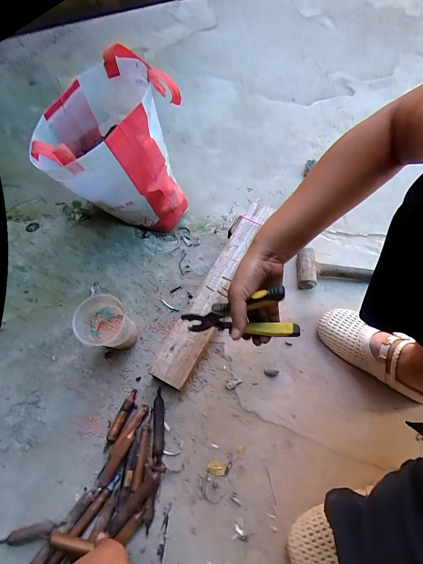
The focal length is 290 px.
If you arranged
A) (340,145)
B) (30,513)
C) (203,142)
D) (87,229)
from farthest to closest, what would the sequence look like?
(203,142), (87,229), (30,513), (340,145)

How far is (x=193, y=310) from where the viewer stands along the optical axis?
0.58 metres

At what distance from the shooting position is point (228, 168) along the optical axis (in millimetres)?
883

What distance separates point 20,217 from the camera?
76.3 centimetres

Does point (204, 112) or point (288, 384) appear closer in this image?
point (288, 384)

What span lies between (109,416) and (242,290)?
0.38 meters

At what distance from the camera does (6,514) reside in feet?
1.54

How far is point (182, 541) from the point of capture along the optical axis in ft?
1.50

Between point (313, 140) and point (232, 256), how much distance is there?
24.91 inches

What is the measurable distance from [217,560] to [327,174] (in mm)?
592

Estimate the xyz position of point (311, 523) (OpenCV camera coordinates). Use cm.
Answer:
(15.2, 36.9, 43.8)

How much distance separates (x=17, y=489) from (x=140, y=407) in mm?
235

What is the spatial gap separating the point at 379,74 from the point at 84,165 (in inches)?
49.75

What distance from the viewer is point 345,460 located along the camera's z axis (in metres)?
0.50

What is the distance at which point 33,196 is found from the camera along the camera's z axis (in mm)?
801

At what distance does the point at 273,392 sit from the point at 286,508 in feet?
0.60

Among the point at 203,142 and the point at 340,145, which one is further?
the point at 203,142

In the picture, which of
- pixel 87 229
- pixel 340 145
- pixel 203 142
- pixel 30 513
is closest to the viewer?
pixel 340 145

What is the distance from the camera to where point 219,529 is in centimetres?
46.5

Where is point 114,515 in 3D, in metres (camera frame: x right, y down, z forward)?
(-0.155, 0.376, 0.460)

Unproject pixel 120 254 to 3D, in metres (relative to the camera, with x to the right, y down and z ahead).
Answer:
(-0.220, -0.065, 0.690)

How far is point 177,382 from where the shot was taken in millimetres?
516

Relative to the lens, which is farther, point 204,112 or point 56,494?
point 204,112
